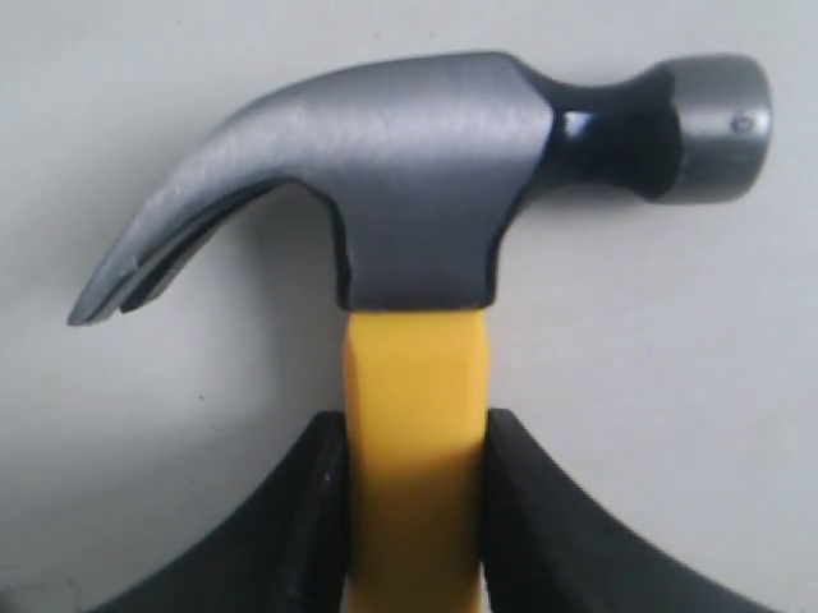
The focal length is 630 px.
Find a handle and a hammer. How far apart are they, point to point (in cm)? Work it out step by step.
Handle: at (416, 364), depth ≈ 9.5 cm
Hammer: at (424, 152), depth ≈ 8.6 cm
Gap across the image ≈ 3.0 cm
Depth gap = 9.5 - 8.6 = 0.9 cm
Distance = sqrt(gap across the image^2 + depth gap^2) = sqrt(3.0^2 + 0.9^2) = 3.1 cm
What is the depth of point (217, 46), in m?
0.131
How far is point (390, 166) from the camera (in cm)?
8.7
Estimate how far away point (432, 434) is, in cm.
9.6
